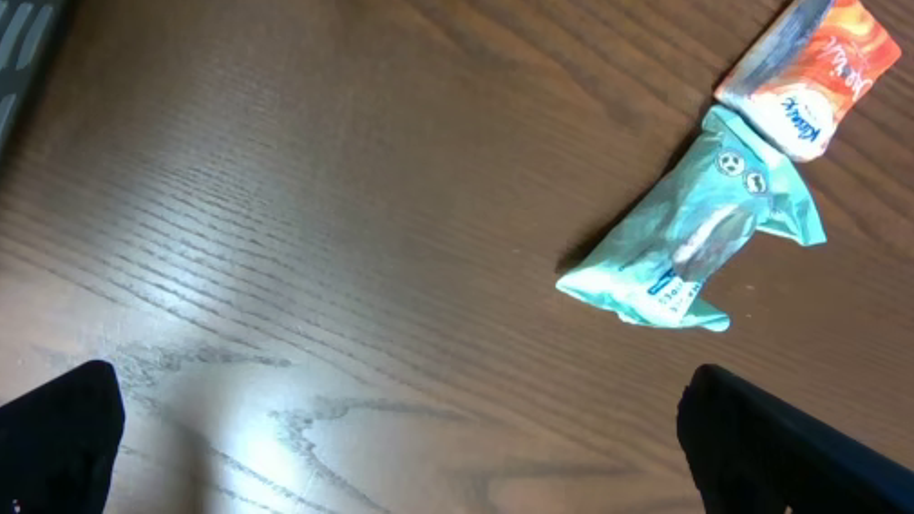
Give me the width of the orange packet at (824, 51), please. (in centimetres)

7.3 centimetres.

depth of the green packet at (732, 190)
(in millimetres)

283 millimetres.

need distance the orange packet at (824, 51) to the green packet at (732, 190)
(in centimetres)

7.9 centimetres.

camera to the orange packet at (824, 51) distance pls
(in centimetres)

27.8 centimetres.

